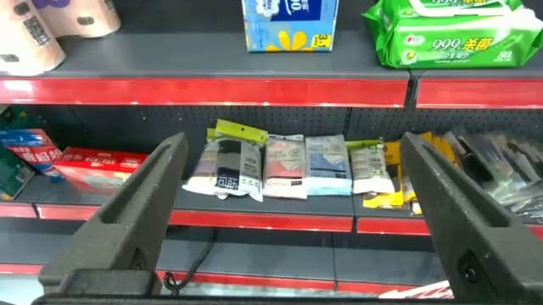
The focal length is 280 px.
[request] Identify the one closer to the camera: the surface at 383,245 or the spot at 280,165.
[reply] The spot at 280,165
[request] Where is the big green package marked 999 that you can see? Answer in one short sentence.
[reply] It is on the upper shelf, to the right of the blue box.
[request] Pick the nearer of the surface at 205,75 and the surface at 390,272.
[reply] The surface at 205,75
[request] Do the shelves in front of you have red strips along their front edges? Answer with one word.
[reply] Yes
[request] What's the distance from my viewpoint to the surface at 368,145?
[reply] 856 mm
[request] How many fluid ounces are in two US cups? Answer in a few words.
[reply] 16 fluid ounces
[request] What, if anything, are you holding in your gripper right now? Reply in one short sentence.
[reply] I'm not holding anything; my gripper is empty.
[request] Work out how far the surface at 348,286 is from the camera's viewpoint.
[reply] 1027 mm
